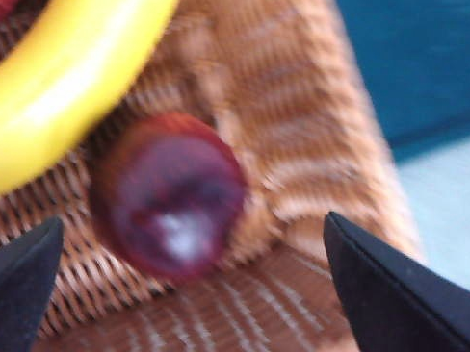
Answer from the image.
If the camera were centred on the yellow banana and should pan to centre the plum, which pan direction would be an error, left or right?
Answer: Left
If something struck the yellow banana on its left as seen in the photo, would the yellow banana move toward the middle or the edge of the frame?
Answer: The middle
